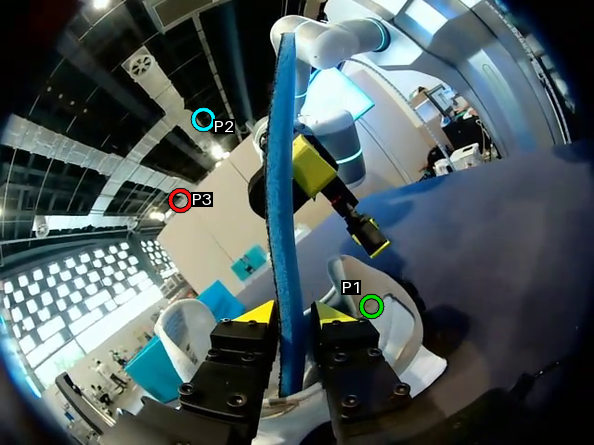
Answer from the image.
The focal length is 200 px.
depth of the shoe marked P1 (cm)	11
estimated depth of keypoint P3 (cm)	601
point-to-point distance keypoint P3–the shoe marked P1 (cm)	725
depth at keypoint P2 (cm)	459
